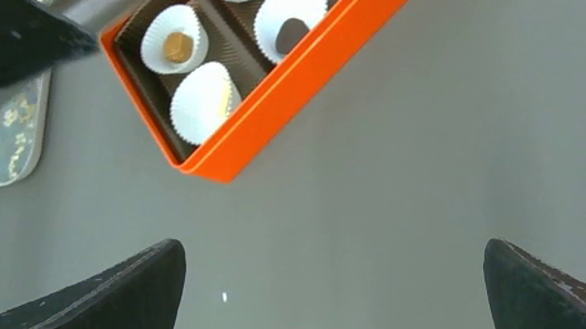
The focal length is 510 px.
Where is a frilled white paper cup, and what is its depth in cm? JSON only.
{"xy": [179, 18], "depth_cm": 50.0}
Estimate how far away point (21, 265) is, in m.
0.578
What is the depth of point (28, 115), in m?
0.618
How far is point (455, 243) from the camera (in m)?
0.367
